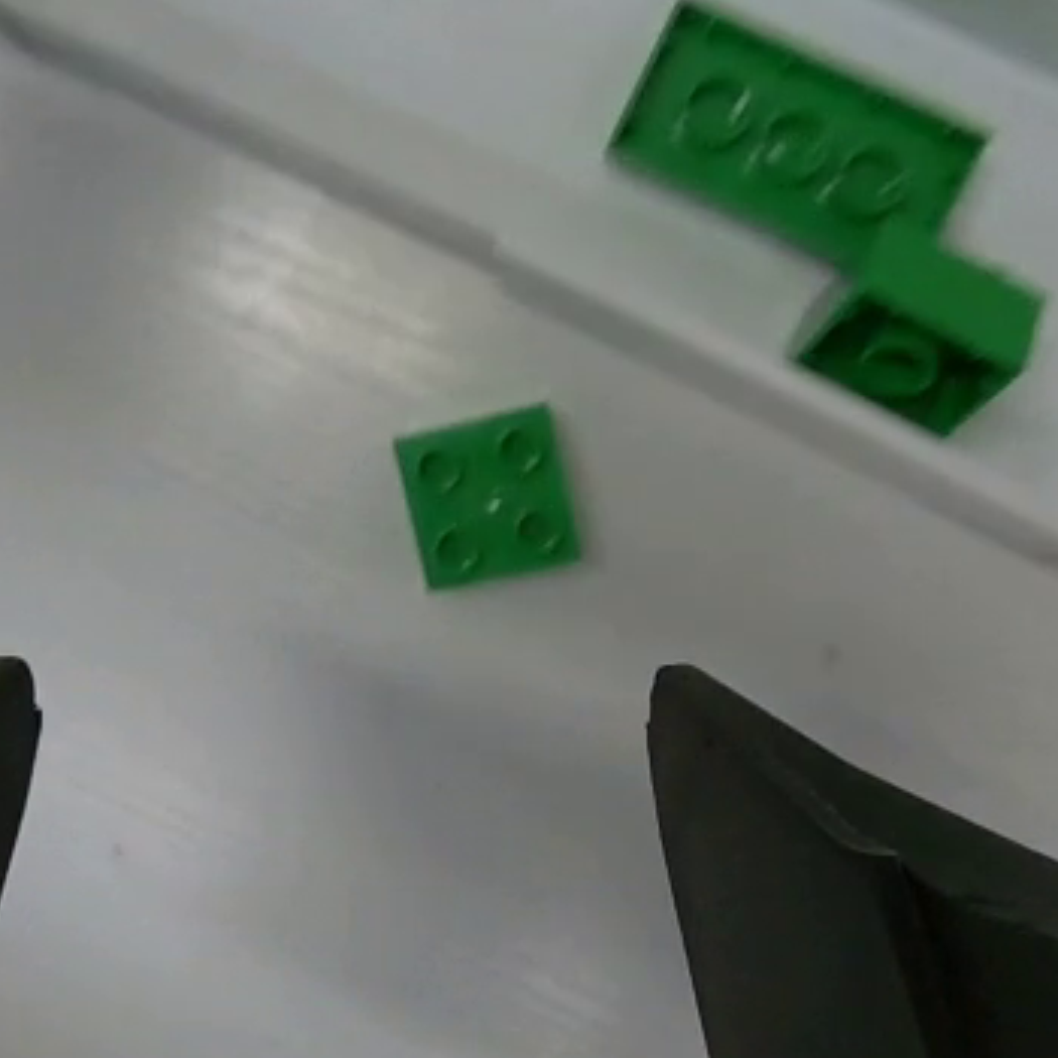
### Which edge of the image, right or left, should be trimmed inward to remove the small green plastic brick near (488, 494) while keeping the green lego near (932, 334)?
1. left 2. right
1.

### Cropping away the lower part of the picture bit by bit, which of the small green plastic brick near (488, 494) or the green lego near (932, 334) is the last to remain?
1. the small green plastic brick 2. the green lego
2.

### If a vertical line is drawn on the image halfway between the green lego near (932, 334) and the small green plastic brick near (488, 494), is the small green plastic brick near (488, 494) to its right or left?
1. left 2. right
1.

